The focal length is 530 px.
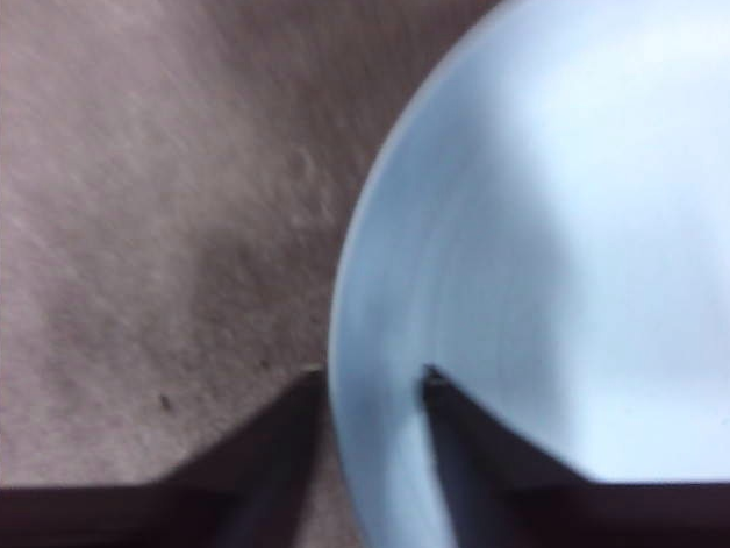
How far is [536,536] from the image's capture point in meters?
0.068

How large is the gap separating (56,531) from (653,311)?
0.452 feet

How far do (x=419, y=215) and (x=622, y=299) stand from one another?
59 millimetres

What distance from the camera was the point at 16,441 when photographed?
0.155m

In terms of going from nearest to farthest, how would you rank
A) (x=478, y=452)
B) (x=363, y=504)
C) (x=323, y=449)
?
(x=478, y=452) < (x=363, y=504) < (x=323, y=449)

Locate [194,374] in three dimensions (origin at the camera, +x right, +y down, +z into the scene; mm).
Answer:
(-48, 28, 151)

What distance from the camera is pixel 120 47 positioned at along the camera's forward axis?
157 mm

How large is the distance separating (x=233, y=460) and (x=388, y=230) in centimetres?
6.6

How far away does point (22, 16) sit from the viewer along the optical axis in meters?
0.160

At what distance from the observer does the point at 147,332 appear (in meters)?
0.153

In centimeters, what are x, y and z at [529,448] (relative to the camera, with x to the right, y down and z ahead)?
(2.8, 3.0, 8.9)

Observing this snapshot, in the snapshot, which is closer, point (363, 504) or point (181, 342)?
point (363, 504)

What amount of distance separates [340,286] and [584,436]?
3.02 inches

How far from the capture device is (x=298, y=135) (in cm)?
15.1

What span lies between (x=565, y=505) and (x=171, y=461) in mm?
123

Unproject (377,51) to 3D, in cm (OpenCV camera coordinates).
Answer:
(0.3, -6.3, 15.1)

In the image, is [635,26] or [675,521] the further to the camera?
[635,26]

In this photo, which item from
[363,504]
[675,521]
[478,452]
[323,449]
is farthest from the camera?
[323,449]

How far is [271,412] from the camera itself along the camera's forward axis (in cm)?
10.4

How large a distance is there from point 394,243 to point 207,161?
0.203ft

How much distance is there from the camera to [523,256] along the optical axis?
0.141 metres

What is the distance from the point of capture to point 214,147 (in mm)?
153

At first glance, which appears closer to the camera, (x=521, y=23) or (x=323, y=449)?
(x=521, y=23)
